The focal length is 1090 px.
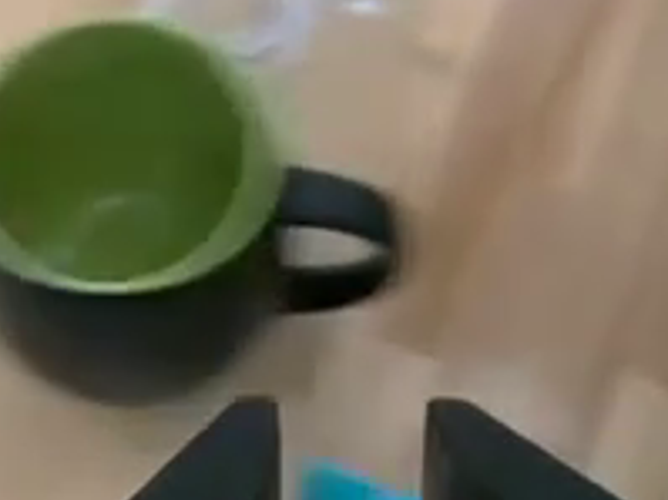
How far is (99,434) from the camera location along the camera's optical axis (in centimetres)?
36.6

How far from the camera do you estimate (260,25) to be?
1.422 ft

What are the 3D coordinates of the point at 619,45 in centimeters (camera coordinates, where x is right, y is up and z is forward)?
(16.0, 11.6, 62.6)

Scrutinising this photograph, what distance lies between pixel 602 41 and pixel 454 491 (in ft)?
1.87

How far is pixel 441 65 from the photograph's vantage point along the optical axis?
61.0 centimetres

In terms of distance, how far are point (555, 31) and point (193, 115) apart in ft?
1.15

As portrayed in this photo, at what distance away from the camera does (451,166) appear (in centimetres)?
58.6

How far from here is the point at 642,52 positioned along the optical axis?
626 millimetres

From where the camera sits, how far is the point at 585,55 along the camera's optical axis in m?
0.62

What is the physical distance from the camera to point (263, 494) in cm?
8.3

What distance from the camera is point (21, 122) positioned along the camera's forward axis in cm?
32.5

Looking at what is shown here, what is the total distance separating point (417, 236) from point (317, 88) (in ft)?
0.53

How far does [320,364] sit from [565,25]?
248 mm

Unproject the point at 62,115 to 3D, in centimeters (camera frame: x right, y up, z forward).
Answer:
(-8.4, 4.1, 33.2)

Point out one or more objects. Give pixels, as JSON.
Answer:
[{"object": "mug", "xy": [129, 203]}]
